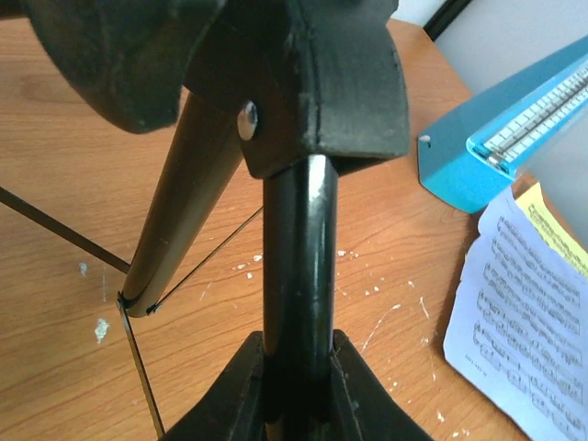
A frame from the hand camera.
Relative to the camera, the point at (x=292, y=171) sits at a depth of 2.4 inches.
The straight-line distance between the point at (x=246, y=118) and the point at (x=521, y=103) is 15.5 inches.
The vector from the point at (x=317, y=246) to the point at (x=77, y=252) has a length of 7.9 inches.
